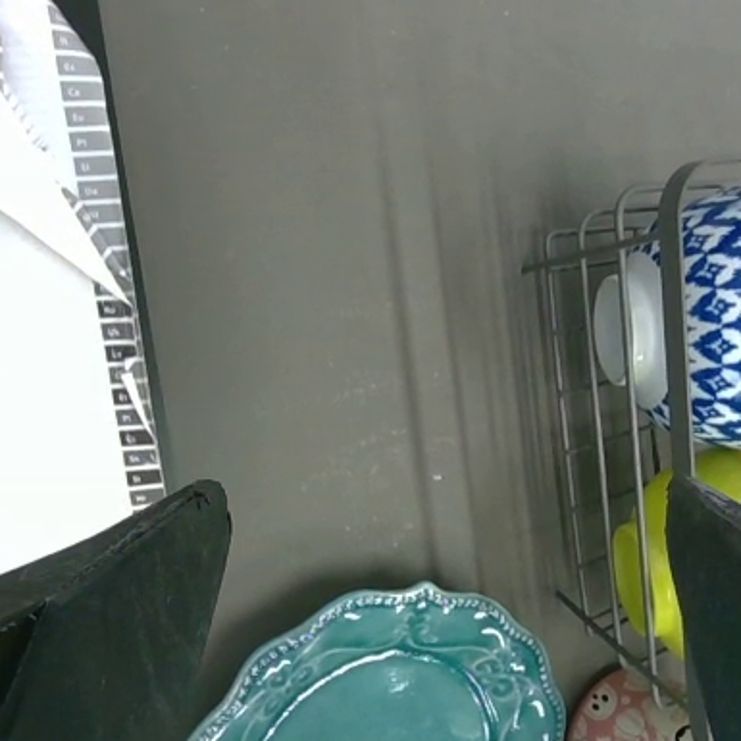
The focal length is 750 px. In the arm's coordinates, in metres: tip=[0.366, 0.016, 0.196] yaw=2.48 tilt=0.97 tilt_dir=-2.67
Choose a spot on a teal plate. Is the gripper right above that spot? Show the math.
Teal plate: pixel (387, 732)
Going straight down, the gripper lands at: (216, 441)
Gap right in the image ≈ 0.078 m
Gap up in the image ≈ -0.138 m
Image right, in the arm's axes = (cos(yaw), sin(yaw)) = (cos(2.48), sin(2.48)) = (-0.789, 0.614)
Image up, in the arm's axes = (-sin(yaw), cos(yaw)) = (-0.614, -0.789)
Move = gap right × image right + gap up × image up = 0.078 × (-0.789, 0.614) + (-0.138) × (-0.614, -0.789) = (0.023, 0.157) m
Target = tip + move = (0.366, 0.016) + (0.023, 0.157) = (0.389, 0.173) m
Length of the move = √(0.023² + 0.157²) = 0.159 m
Lined up (within 0.02 m)? 0.159 ≥ 0.02, so no
